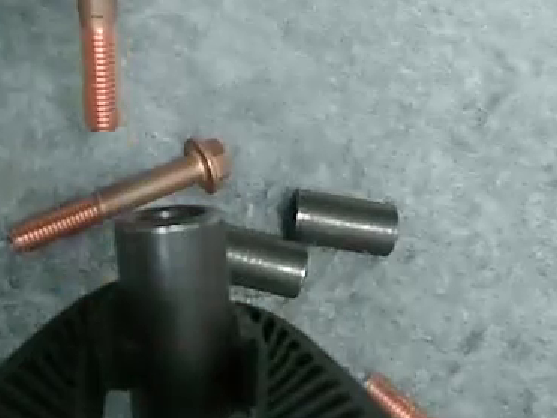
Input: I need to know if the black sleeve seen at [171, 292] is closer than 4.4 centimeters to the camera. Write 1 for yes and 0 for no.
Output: 0
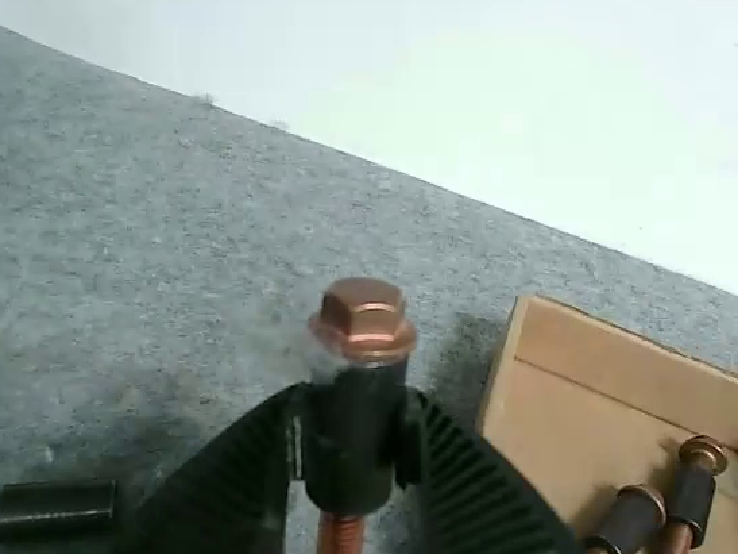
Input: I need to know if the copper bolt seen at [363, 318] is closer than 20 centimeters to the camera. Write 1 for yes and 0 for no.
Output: 1
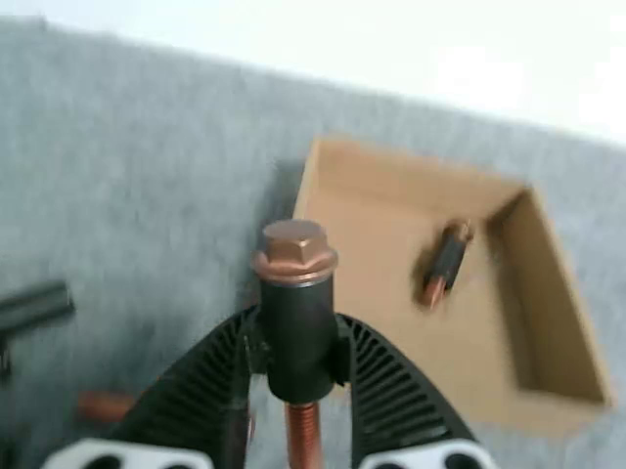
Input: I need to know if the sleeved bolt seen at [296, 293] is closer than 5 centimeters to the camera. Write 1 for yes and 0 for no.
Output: 0
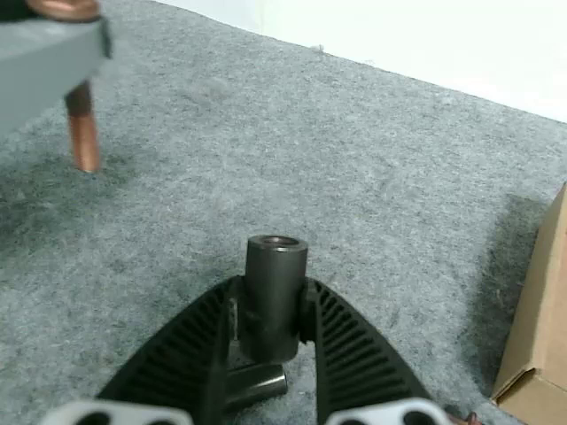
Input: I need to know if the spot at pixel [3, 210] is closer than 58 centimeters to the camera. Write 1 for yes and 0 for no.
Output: 1
